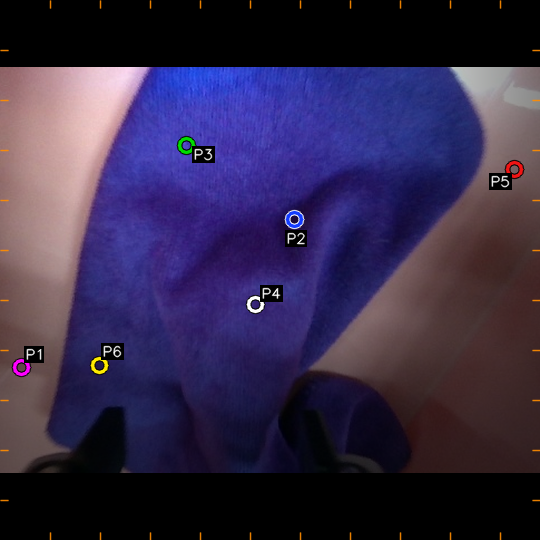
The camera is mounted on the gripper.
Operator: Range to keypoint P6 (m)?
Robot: 0.174 m.
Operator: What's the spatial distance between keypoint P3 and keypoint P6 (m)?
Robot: 0.097 m.
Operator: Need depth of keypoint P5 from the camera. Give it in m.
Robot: 0.161 m.
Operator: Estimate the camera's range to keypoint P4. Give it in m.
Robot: 0.144 m.
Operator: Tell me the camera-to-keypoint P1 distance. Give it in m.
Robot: 0.186 m.
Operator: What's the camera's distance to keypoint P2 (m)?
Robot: 0.152 m.
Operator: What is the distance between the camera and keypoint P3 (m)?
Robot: 0.142 m.
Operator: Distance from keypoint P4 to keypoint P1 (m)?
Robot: 0.119 m.
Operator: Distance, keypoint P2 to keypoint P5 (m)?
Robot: 0.082 m.
